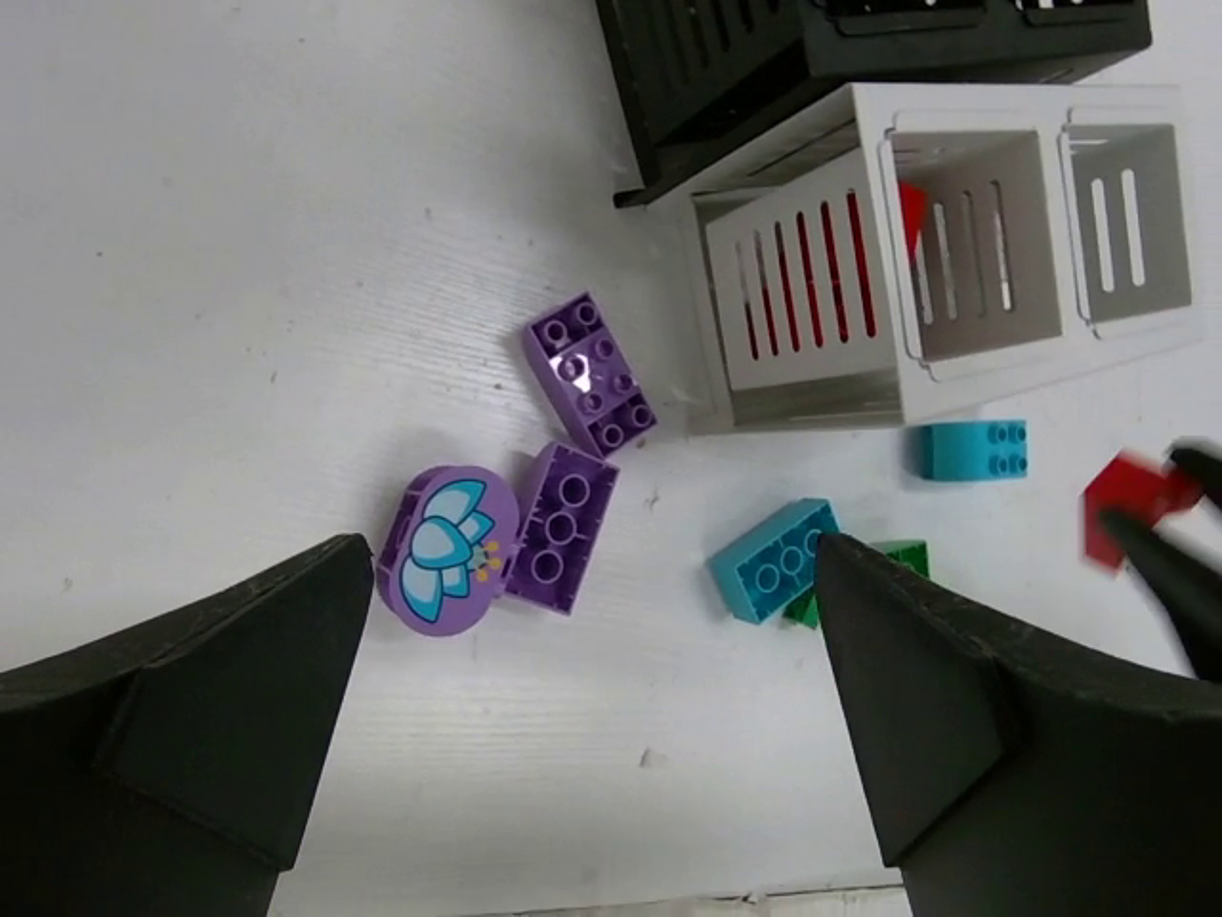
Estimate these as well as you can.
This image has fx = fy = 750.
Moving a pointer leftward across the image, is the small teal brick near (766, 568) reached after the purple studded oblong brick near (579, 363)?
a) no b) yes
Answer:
a
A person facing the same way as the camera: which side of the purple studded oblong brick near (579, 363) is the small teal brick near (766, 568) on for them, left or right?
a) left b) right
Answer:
b
